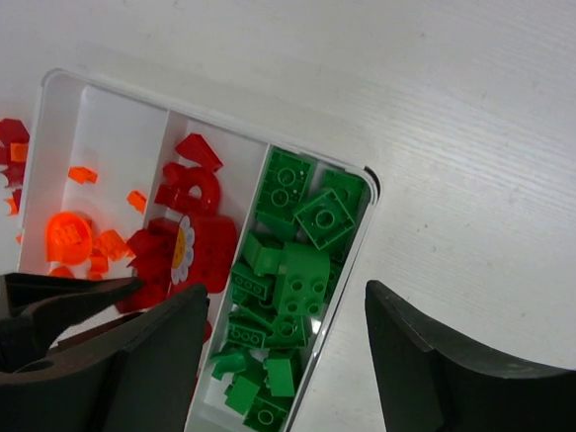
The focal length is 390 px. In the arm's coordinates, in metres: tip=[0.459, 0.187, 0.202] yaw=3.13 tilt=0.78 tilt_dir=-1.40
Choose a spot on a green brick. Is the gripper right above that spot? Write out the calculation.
Green brick: pixel (322, 216)
Where the gripper would land: (323, 247)
Error right in the picture ≈ -0.001 m
Error up in the picture ≈ 0.021 m
Picture right, in the arm's axes = (cos(yaw), sin(yaw)) = (cos(3.13), sin(3.13)) = (-1.000, 0.012)
Picture up, in the arm's axes = (-sin(yaw), cos(yaw)) = (-0.012, -1.000)
Move = error right · picture right + error up · picture up = -0.001 · (-1.000, 0.012) + 0.021 · (-0.012, -1.000) = (0.001, -0.021) m
Target = tip + move = (0.459, 0.187) + (0.001, -0.021) = (0.460, 0.166) m
Distance to move = √(0.001² + (-0.021)²) = 0.021 m
Lined up (within 0.02 m)? 0.021 ≥ 0.02, so no
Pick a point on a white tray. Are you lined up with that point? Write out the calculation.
White tray: pixel (107, 129)
Where the gripper would land: (323, 247)
Error right in the picture ≈ -0.188 m
Error up in the picture ≈ 0.095 m
Picture right, in the arm's axes = (cos(yaw), sin(yaw)) = (cos(3.13), sin(3.13)) = (-1.000, 0.012)
Picture up, in the arm's axes = (-sin(yaw), cos(yaw)) = (-0.012, -1.000)
Move = error right · picture right + error up · picture up = -0.188 · (-1.000, 0.012) + 0.095 · (-0.012, -1.000) = (0.187, -0.097) m
Target = tip + move = (0.459, 0.187) + (0.187, -0.097) = (0.646, 0.090) m
Distance to move = √(0.187² + (-0.097)²) = 0.211 m
Lined up (within 0.02 m)? 0.211 ≥ 0.02, so no
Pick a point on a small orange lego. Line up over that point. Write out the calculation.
Small orange lego: pixel (81, 175)
Where the gripper would land: (323, 247)
Error right in the picture ≈ -0.207 m
Error up in the picture ≈ 0.056 m
Picture right, in the arm's axes = (cos(yaw), sin(yaw)) = (cos(3.13), sin(3.13)) = (-1.000, 0.012)
Picture up, in the arm's axes = (-sin(yaw), cos(yaw)) = (-0.012, -1.000)
Move = error right · picture right + error up · picture up = -0.207 · (-1.000, 0.012) + 0.056 · (-0.012, -1.000) = (0.206, -0.058) m
Target = tip + move = (0.459, 0.187) + (0.206, -0.058) = (0.665, 0.129) m
Distance to move = √(0.206² + (-0.058)²) = 0.214 m
Lined up already (within 0.02 m)? 0.214 ≥ 0.02, so no
